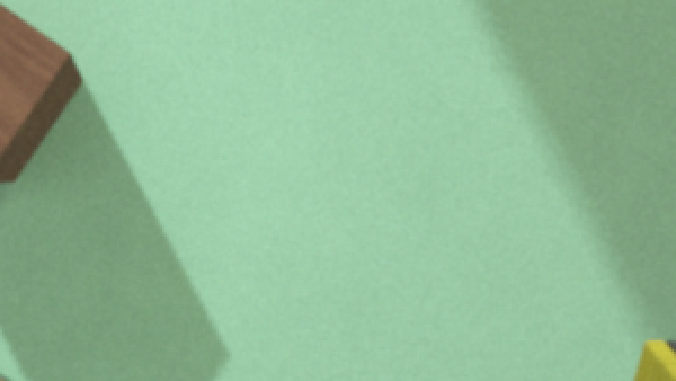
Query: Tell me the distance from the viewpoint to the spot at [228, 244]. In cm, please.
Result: 23.8
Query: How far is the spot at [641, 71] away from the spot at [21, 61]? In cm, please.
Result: 19.4
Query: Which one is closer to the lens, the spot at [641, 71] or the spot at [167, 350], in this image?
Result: spot at [167, 350]
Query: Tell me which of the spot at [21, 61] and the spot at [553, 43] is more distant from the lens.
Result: spot at [553, 43]
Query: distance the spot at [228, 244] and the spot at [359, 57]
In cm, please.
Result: 7.0
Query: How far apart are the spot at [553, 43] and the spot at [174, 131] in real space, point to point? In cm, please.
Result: 12.3
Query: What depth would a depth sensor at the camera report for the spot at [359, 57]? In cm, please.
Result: 24.8
